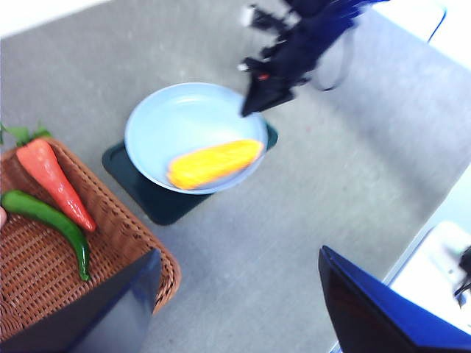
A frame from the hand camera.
gap between jaw tips and the green pepper?
=> about 42.6 centimetres
Horizontal and vertical move so the jaws point at the brown wicker basket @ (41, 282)?
=> 24.7 centimetres left, 19.7 centimetres down
Compute the depth of the brown wicker basket in camera coordinates.
=> about 41.5 centimetres
Tell me how far the end effector's fingertips are from the carrot @ (37, 157).
=> about 41.4 centimetres
